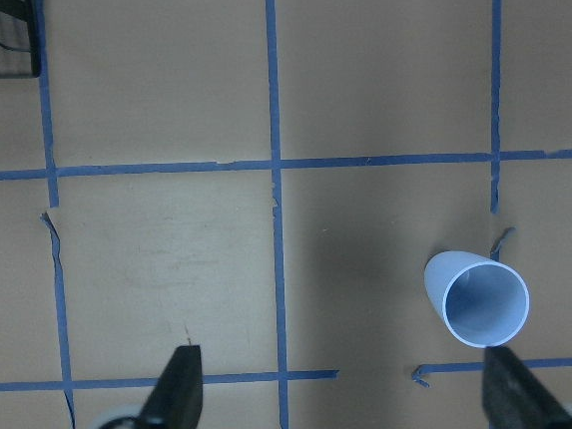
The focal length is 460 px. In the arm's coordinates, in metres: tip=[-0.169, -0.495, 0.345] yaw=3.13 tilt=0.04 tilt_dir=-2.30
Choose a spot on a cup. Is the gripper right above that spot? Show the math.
Cup: pixel (476, 293)
Spot straight below the gripper: (307, 218)
Error right in the image ~ 0.181 m
Error up in the image ~ -0.082 m
Image right, in the arm's axes = (cos(yaw), sin(yaw)) = (cos(3.13), sin(3.13)) = (-1.000, 0.012)
Image up, in the arm's axes = (-sin(yaw), cos(yaw)) = (-0.012, -1.000)
Move = error right * image right + error up * image up = 0.181 * (-1.000, 0.012) + (-0.082) * (-0.012, -1.000) = (-0.180, 0.084) m
Target = tip + move = (-0.169, -0.495) + (-0.180, 0.084) = (-0.349, -0.411) m
Distance to move = sqrt((-0.180)**2 + 0.084**2) = 0.199 m
Lined up (within 0.02 m)? 0.199 >= 0.02, so no
